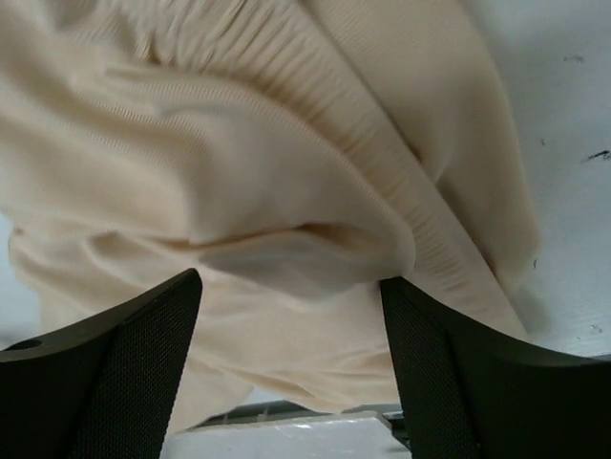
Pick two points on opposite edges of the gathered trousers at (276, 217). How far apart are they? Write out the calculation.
Actual size ≈ 21.4 cm
Endpoints: (9, 217), (535, 217)
Size in pixels = 535 − 9 = 526 px
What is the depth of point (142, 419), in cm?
9.7
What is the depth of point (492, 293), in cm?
16.2
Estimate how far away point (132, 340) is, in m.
0.091
